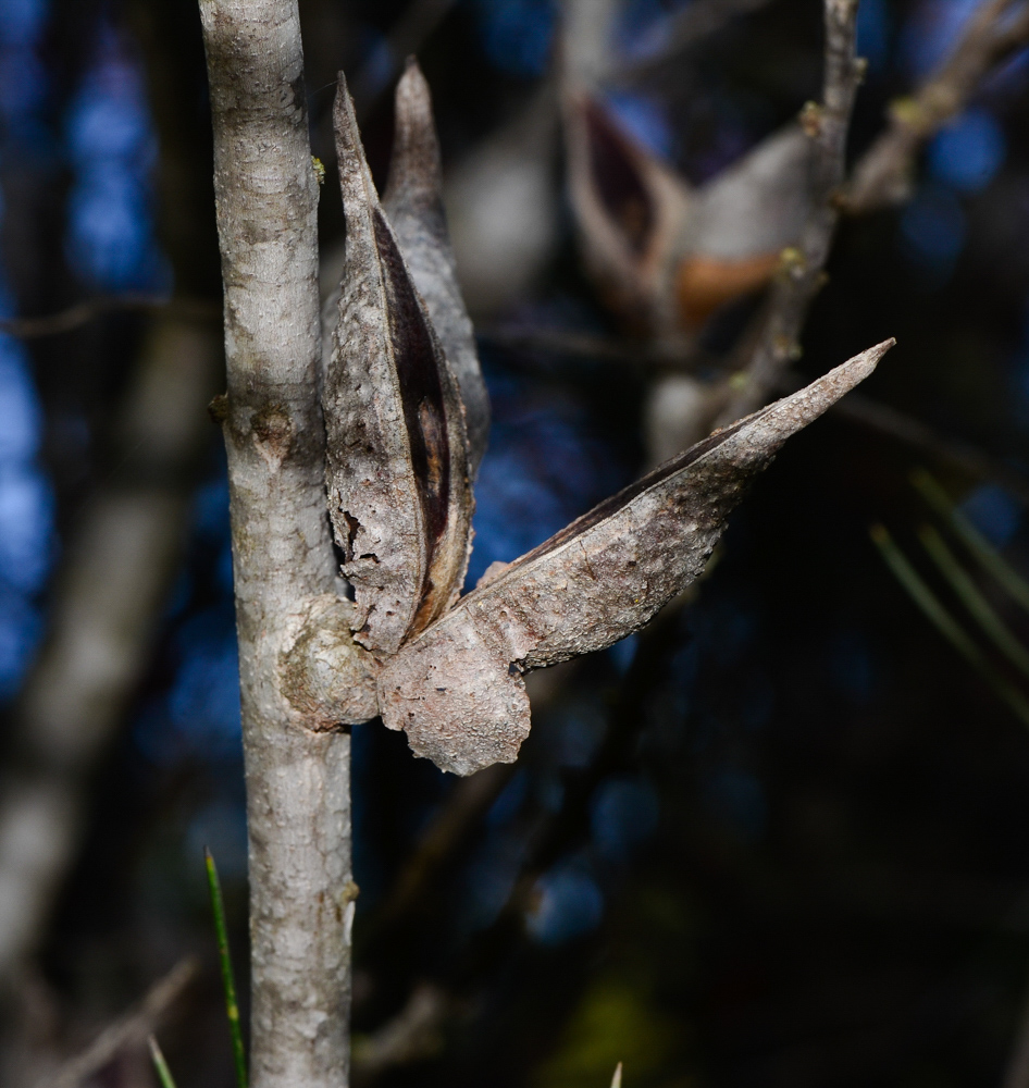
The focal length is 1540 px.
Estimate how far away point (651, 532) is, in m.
0.073
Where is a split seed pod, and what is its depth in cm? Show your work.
Location: (389, 425)
Opposite edges: (342, 77), (411, 634)
Span in pixels = sqrt((411 - 342)**2 + (634 - 77)**2) = 561 px
True span ~ 2.8 cm
Depth = focal length * true span / span in pixels = 1540 * 2.8 / 561 = 7.7 cm
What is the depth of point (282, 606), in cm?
7.9
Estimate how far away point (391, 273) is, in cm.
7.6
